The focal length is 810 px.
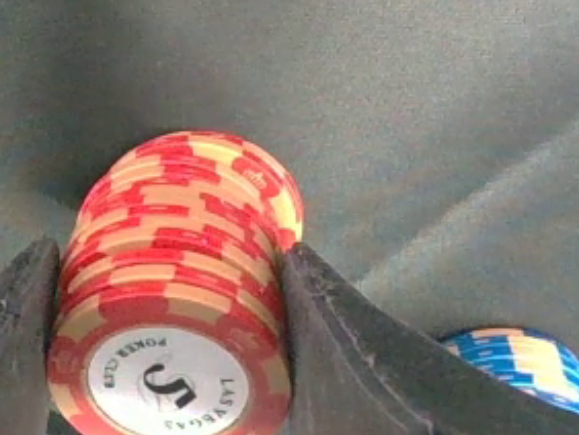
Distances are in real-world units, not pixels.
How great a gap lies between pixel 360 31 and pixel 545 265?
64 mm

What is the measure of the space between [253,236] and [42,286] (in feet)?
0.117

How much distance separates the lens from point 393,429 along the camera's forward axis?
7.5cm

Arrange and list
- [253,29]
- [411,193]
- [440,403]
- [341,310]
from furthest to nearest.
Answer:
[411,193]
[253,29]
[341,310]
[440,403]

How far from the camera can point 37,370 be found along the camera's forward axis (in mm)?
122

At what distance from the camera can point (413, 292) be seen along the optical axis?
0.176 meters

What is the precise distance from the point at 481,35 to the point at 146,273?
70 mm

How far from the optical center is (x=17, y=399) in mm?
106

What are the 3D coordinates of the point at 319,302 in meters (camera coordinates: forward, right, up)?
(0.116, 0.004, -0.012)

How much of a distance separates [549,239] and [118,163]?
8.6 cm

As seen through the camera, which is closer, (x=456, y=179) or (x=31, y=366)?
(x=31, y=366)

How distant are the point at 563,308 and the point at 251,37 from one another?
3.48 inches

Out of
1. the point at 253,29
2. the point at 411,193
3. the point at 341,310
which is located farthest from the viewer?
the point at 411,193

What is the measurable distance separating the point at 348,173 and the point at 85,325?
6.1 centimetres

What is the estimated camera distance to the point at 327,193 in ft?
0.527

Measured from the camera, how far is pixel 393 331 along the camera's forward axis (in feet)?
0.343

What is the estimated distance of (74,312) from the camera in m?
0.123

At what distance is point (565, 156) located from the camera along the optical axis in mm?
156

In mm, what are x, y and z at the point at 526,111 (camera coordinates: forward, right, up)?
(150, 42, 19)

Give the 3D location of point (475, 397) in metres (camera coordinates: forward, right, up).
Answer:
(0.084, 0.018, -0.017)

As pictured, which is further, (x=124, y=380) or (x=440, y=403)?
(x=124, y=380)

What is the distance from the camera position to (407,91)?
0.484 ft

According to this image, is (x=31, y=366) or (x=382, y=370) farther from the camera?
(x=31, y=366)
